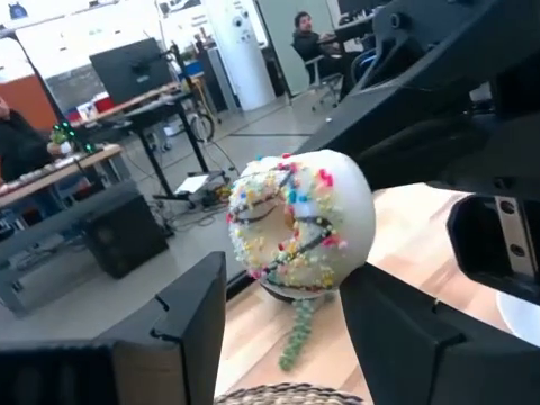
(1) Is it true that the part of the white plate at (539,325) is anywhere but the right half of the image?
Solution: no
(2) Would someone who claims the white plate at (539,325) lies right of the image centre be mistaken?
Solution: no
